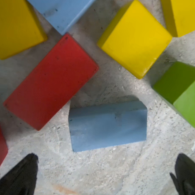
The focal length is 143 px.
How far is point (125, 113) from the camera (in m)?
0.109
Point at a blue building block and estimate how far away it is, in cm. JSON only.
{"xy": [107, 125], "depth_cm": 11.0}
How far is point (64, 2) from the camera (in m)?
0.081
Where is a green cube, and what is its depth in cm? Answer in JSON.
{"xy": [191, 93], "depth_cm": 9.5}
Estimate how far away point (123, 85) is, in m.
0.118
